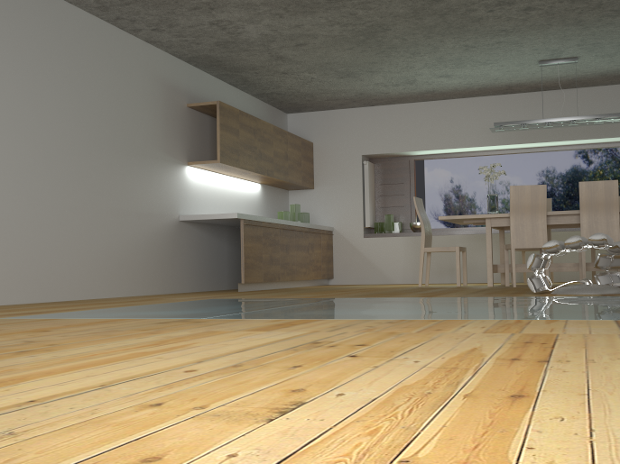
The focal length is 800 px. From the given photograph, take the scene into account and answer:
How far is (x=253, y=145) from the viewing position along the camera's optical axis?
9189mm

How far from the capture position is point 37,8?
616cm

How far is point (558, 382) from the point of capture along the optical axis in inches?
56.5

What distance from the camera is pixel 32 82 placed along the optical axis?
6076mm

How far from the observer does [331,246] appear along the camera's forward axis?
36.3ft

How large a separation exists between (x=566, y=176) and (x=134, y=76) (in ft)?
19.5

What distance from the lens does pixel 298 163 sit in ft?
34.9

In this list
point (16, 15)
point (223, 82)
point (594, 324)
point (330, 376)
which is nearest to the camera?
point (330, 376)

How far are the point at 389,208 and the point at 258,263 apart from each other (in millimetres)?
3248

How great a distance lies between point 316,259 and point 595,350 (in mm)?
8480

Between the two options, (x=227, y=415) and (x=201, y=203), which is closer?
(x=227, y=415)

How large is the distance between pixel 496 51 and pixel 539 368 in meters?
7.22

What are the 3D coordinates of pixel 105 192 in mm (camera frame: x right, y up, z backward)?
(-1790, 347, -6960)

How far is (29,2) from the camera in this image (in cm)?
607

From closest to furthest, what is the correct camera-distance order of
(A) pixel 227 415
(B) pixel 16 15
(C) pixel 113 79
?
(A) pixel 227 415, (B) pixel 16 15, (C) pixel 113 79

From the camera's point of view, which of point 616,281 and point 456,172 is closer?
point 616,281

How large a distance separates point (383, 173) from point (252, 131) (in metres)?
2.74

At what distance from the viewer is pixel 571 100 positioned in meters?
10.2

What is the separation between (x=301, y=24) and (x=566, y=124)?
3.26 meters

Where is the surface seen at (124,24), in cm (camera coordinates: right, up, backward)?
(-167, 187, -716)

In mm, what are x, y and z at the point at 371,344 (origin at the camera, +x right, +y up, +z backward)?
(169, -311, -2214)

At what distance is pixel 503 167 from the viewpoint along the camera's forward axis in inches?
427

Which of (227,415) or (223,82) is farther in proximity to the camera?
(223,82)
